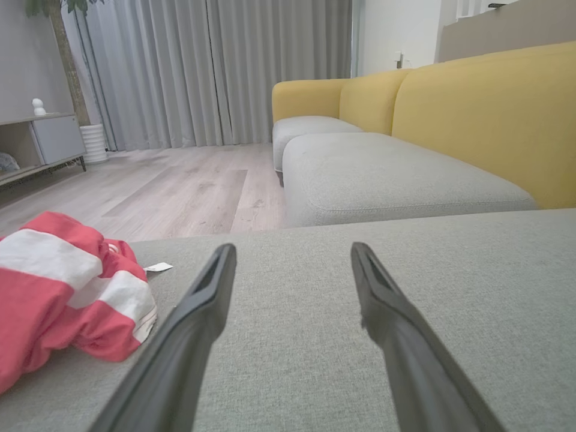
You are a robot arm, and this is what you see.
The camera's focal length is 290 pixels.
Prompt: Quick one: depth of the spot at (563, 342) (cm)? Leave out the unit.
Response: 21.4

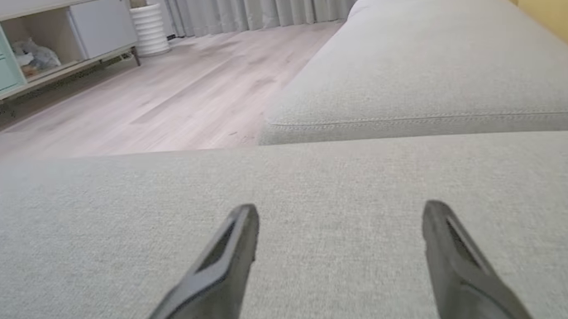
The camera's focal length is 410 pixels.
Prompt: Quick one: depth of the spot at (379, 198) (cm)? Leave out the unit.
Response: 30.1

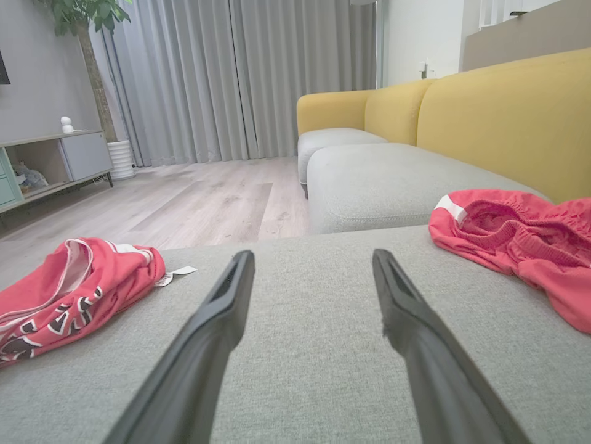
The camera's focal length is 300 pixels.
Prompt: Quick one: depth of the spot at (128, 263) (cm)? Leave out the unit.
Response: 35.0

